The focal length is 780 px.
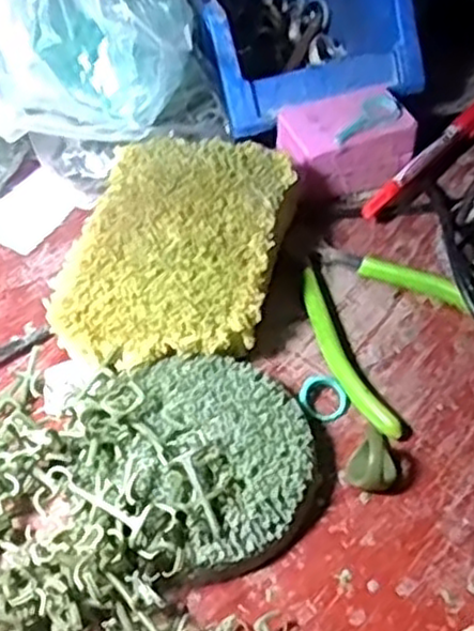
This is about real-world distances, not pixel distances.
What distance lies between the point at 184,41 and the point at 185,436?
21.2cm

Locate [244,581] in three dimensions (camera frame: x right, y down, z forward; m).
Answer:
(0.003, 0.108, 0.307)

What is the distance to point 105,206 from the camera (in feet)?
1.29

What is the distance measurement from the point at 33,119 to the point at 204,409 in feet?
0.60

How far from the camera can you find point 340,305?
1.349ft

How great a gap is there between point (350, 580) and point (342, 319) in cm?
14.3

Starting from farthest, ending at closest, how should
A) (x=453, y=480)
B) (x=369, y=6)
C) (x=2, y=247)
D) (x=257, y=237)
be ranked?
(x=369, y=6)
(x=2, y=247)
(x=257, y=237)
(x=453, y=480)

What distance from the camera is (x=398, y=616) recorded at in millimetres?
296

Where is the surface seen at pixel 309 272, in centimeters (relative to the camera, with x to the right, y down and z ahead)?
(3.7, -2.2, 40.7)

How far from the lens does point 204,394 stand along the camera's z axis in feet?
1.12

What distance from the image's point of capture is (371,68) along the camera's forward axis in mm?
479

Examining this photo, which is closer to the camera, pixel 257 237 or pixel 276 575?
pixel 276 575

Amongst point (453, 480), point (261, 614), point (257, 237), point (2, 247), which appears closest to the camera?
point (261, 614)

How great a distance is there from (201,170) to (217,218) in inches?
1.39

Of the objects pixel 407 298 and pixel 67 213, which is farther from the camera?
pixel 67 213

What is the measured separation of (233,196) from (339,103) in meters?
0.11

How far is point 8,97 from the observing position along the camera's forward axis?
0.41 metres

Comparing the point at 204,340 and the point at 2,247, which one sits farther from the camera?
the point at 2,247

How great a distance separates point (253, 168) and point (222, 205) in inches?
1.34

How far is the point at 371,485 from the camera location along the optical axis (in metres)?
0.33

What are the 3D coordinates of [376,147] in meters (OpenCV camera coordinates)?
(0.077, -0.093, 0.447)

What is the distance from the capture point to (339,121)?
1.460 ft

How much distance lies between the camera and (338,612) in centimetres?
29.8
